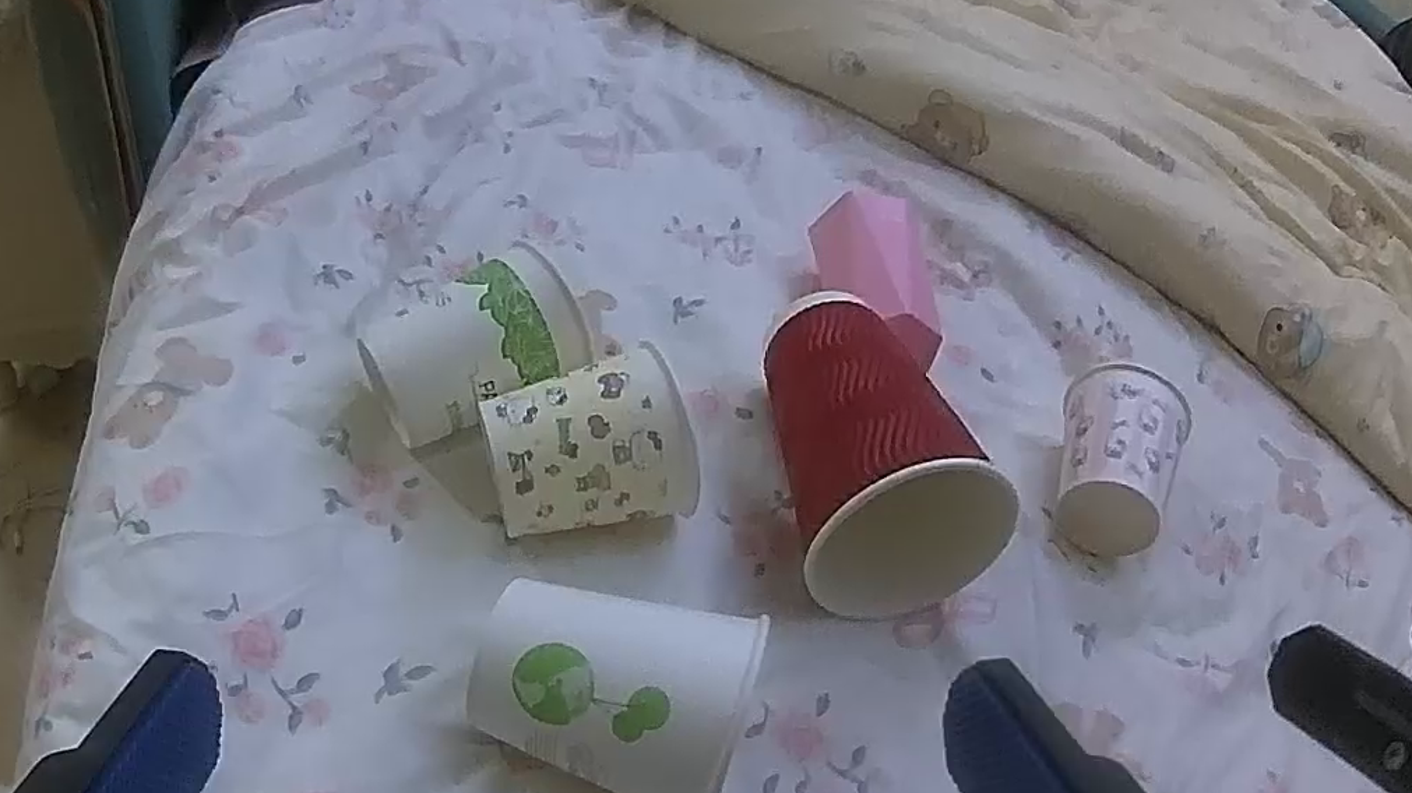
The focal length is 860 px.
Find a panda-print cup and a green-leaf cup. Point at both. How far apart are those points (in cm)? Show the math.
Panda-print cup: at (588, 448), depth ≈ 30.6 cm
Green-leaf cup: at (475, 351), depth ≈ 33.8 cm
Gap across the image ≈ 5.8 cm
Depth gap = 33.8 − 30.6 = 3.2 cm
Straight-line distance = √(gap across the image² + depth gap²) = √(5.8² + 3.2²) = 6.6 cm
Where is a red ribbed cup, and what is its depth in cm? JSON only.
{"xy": [876, 448], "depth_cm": 29.2}
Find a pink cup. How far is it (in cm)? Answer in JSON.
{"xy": [869, 256], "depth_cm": 42.4}
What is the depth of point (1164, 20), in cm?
73.0
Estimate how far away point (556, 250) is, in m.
0.470
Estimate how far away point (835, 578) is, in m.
0.311
